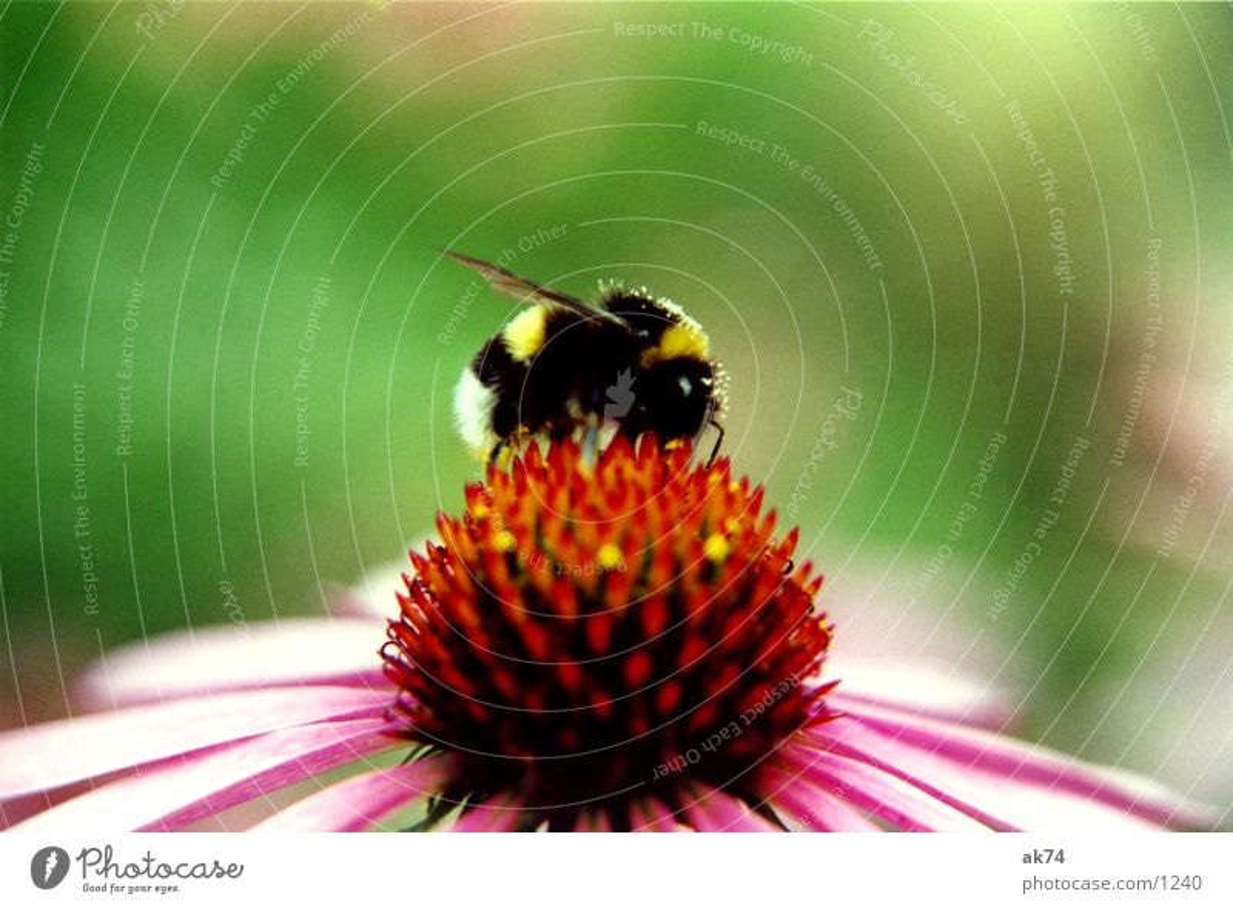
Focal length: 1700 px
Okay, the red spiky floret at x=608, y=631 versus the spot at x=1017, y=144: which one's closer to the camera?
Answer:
the red spiky floret at x=608, y=631
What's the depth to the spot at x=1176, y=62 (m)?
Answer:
0.13 m
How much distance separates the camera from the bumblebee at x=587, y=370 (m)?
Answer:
0.12 m
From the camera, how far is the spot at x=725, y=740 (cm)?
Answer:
12 cm
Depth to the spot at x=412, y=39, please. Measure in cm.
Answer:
13 cm
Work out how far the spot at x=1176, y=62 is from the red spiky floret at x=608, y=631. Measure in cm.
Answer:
6 cm
